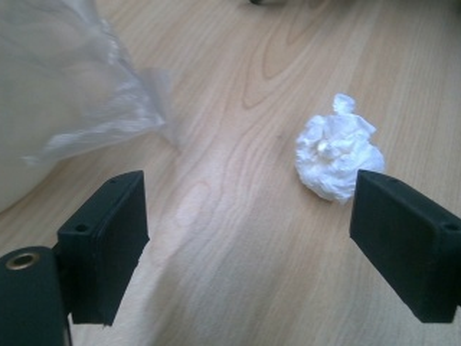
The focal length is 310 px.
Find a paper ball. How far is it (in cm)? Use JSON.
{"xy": [336, 156], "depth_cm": 13.2}
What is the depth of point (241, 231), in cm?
13.8
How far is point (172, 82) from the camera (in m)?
0.18
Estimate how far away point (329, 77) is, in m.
0.19
